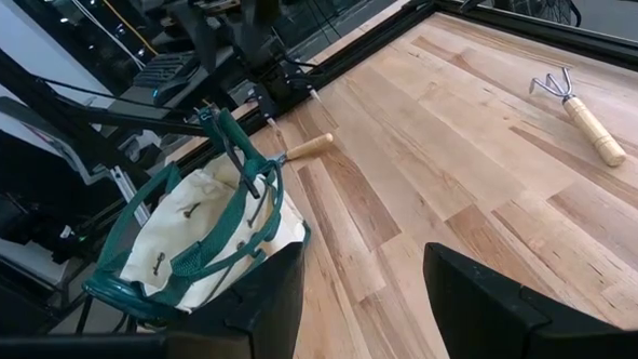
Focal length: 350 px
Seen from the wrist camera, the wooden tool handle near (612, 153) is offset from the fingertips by 0.251 m to the right.
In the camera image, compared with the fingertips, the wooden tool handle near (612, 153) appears higher.
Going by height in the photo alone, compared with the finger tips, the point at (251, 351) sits lower.
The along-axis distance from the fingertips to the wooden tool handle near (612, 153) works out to 0.225 m.
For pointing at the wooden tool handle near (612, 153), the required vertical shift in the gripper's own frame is down.
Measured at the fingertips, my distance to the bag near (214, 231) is 0.239 m.
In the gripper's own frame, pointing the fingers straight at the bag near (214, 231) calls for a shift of 0.122 m to the left and 0.086 m down.
